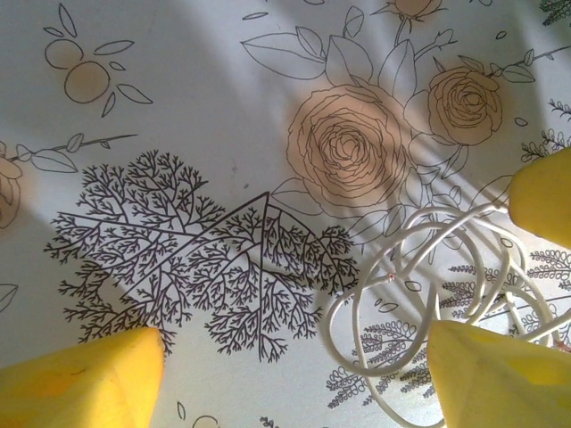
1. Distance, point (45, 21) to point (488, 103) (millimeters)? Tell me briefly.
Best guess: 136 mm.
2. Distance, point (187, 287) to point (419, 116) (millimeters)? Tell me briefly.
Roughly 87 mm in a straight line.
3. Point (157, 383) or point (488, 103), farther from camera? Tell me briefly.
Point (488, 103) sits farther back.
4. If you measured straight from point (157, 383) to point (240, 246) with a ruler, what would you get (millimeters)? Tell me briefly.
They're about 42 mm apart.
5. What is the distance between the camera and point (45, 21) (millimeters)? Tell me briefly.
I'd estimate 97 mm.
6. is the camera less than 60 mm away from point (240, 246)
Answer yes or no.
no
